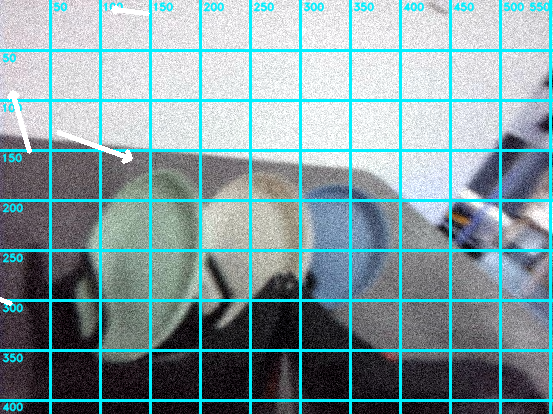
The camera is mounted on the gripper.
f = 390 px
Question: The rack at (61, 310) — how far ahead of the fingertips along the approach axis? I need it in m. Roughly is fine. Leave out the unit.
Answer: 0.24

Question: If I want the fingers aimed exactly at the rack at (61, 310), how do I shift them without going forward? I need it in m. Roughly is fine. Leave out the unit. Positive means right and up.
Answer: [-0.24, -0.18]

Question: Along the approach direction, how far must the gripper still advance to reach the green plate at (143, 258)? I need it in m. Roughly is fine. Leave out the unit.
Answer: 0.27

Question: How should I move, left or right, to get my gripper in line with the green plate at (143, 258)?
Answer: left

